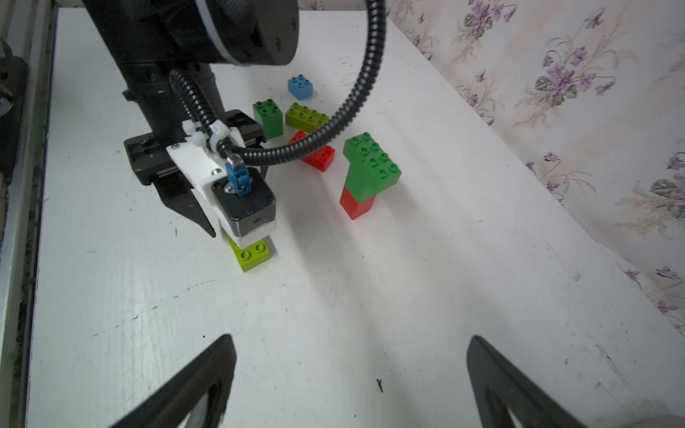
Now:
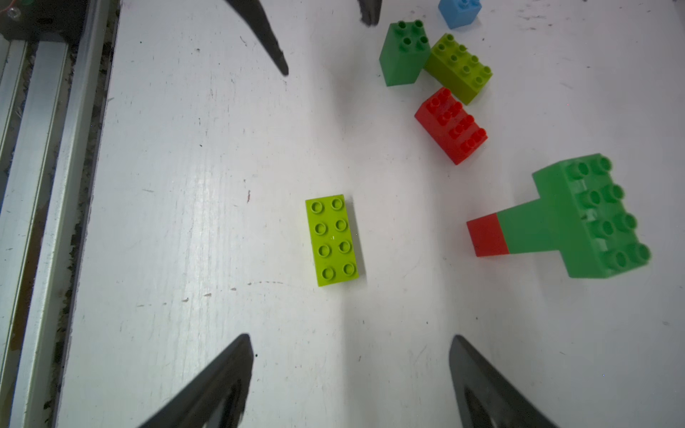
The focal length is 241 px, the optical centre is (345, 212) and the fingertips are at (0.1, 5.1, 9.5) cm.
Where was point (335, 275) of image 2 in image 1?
[250, 254]
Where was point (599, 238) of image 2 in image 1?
[373, 167]
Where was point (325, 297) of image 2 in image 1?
[250, 278]
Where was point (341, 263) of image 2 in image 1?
[253, 246]
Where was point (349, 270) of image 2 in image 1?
[260, 248]
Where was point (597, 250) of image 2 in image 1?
[374, 173]
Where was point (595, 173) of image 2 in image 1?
[365, 140]
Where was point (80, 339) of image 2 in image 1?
[39, 380]
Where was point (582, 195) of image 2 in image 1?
[360, 151]
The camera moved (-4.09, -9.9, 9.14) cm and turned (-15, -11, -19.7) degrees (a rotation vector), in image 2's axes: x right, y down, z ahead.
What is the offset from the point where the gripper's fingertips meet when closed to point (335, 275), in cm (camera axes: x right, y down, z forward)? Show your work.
In image 1: (250, 254)
Lens distortion: small
Corrected for the turn = (250, 254) rotated by (15, 11, 19.7) degrees = (302, 166)
Parallax in y = 166 - 275 = -109 px
Pixels from centre = 166 - 212 = -46 px
Depth = (focal length * move down - pixels from centre * move ahead) / parallax = (241 * (-9.9) - (-46) * 9.14) / (-109) = (-2385.9 - (-420.44)) / (-109) = -1965.46 / (-109) = 18.0 cm
Right of the camera ~ -0.8 cm
Down from the camera ~ 4.4 cm
From the fingertips = (right, down, depth) - fingertips = (-0.8, 4.4, 18.0) - (0.1, 5.1, 9.5) = (-0.9, -0.7, 8.5) cm
Between the fingers? no
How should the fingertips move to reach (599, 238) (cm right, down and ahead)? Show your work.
In image 1: (373, 167)
Lens distortion: small
Corrected for the turn = (373, 167) rotated by (15, 11, 19.7) degrees = (453, 117)
Parallax in x = 453 - 599 = -146 px
Pixels from centre = 453 - 345 = 108 px
Depth = (focal length * move right - pixels from centre * move ahead) / parallax = (241 * (-4.09) - 108 * 9.14) / (-146) = (-985.69 - 987.12) / (-146) = -1972.81 / (-146) = 13.5 cm
Right of the camera ~ 14.3 cm
Down from the camera ~ 1.3 cm
From the fingertips = (right, down, depth) - fingertips = (14.3, 1.3, 13.5) - (0.1, 5.1, 9.5) = (14.2, -3.8, 4.0) cm
Between the fingers? no
